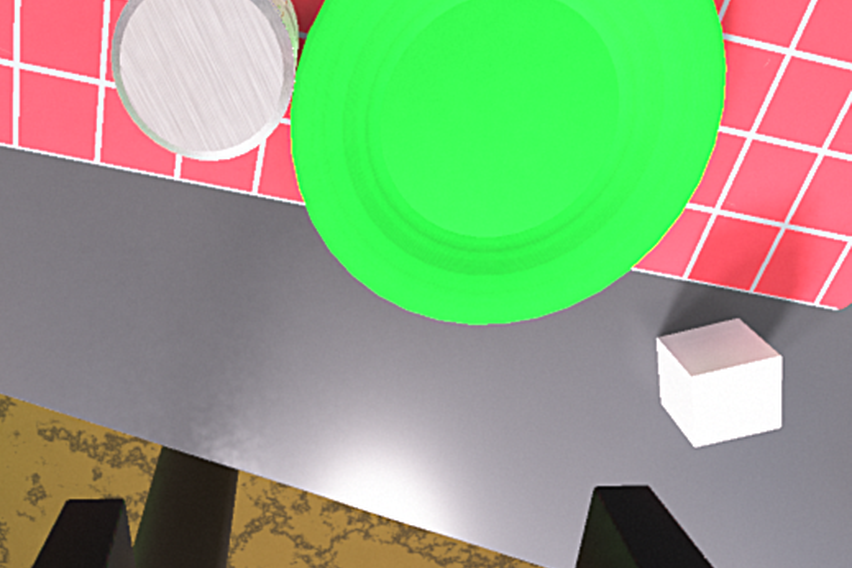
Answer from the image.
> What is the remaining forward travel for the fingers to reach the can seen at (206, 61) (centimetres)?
Something like 20.8 cm.
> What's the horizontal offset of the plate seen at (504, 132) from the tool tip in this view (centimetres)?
Just about 10.4 cm to the right.
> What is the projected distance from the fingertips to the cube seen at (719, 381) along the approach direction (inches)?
About 10.7 in along the axis.
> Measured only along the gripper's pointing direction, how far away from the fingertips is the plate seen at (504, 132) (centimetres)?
Something like 32.1 cm.
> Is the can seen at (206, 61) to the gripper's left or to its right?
That's left.
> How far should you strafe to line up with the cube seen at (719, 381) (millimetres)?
For the cube seen at (719, 381): 228 mm to the right.
